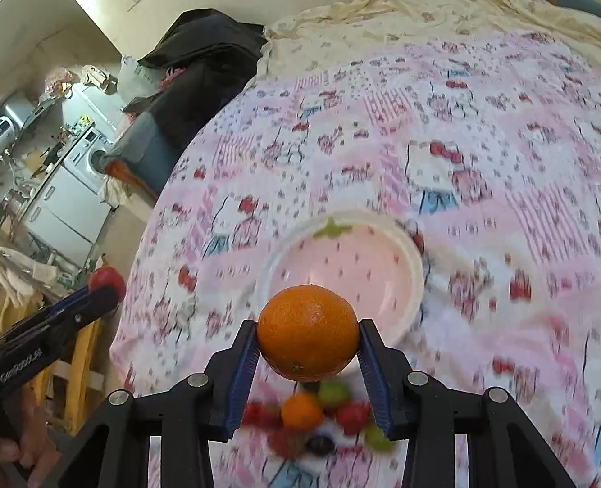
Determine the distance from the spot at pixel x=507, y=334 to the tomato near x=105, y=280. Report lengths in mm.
352

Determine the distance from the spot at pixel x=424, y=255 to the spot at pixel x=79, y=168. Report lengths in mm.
2945

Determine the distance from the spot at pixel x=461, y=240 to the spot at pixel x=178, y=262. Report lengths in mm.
410

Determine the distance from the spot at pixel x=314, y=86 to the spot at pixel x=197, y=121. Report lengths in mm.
364

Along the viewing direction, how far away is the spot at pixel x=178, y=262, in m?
0.427

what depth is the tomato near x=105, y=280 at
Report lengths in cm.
16.8

